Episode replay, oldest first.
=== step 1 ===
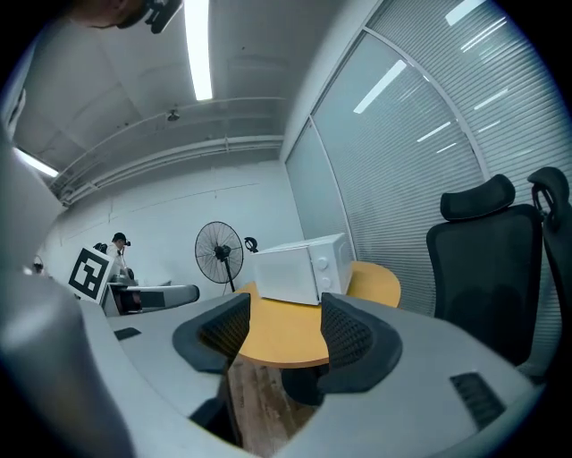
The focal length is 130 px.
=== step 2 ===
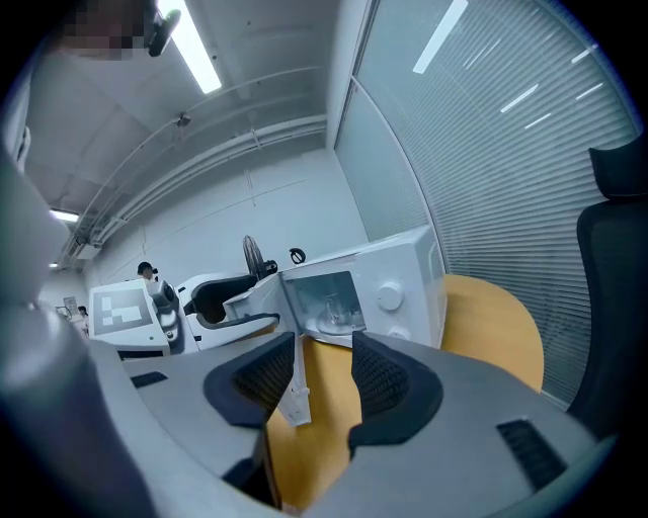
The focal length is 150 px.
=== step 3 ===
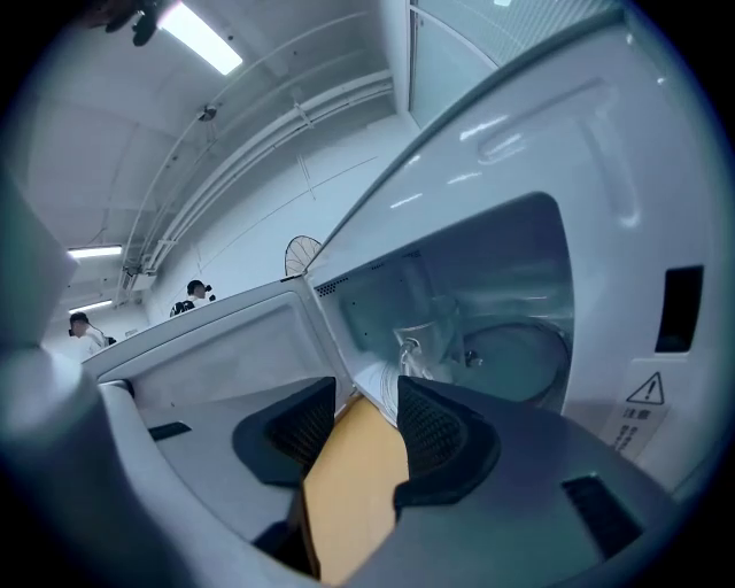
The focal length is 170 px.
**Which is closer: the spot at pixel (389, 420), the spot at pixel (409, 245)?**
Going with the spot at pixel (409, 245).

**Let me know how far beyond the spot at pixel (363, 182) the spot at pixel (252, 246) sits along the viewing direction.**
43 cm more distance.

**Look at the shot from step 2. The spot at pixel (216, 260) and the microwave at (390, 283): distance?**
Around 252 cm, point to point.

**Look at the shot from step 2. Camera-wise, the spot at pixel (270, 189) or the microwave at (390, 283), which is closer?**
I'd say the microwave at (390, 283).

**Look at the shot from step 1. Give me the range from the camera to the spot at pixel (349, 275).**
Its depth is about 59 cm.

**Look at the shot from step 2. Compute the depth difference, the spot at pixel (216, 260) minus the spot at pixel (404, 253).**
Approximately 188 cm.

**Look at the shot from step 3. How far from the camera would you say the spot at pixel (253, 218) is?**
About 211 cm from the camera.

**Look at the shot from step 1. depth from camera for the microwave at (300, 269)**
Roughly 52 cm from the viewpoint.

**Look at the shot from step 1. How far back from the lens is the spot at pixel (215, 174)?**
Around 234 cm.

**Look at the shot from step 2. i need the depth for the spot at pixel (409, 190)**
About 94 cm.

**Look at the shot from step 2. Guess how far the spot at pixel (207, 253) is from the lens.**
207 cm from the camera.

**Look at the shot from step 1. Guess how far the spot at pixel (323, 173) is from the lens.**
Its depth is about 144 cm.

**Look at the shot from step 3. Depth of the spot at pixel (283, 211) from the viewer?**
The spot at pixel (283, 211) sits about 200 cm away.

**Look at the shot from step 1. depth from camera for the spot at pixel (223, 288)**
Maybe 205 cm.

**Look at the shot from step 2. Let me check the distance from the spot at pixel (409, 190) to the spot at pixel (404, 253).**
That's roughly 101 cm.

